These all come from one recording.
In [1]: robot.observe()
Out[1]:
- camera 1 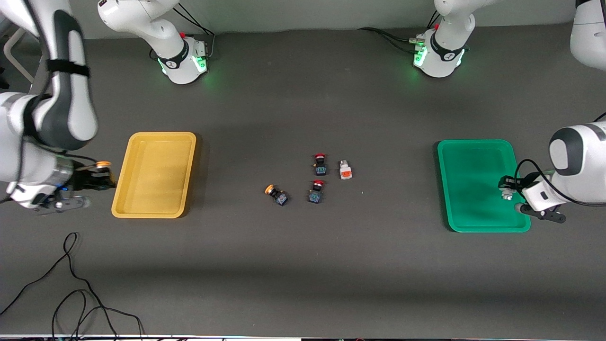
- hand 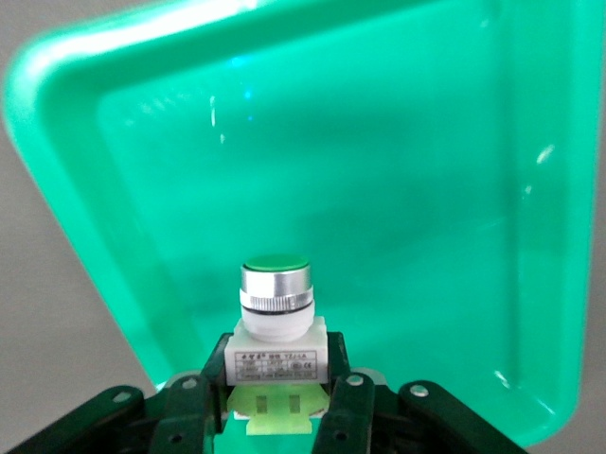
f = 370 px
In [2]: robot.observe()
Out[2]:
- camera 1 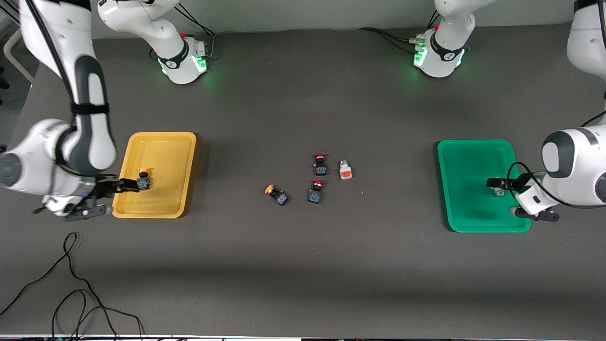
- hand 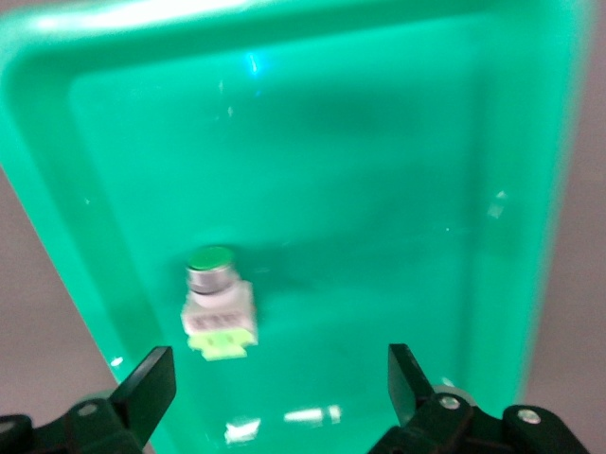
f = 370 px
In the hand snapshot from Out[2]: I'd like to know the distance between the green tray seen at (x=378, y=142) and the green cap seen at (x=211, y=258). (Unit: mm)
116 millimetres.

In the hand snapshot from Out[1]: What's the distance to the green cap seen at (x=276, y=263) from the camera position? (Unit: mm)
139 millimetres.

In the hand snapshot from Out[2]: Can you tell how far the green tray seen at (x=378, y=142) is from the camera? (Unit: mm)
204 millimetres.

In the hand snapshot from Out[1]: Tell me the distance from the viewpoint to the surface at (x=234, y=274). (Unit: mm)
223 millimetres.

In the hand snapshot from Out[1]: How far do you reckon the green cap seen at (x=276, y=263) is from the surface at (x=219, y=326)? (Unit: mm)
117 millimetres.

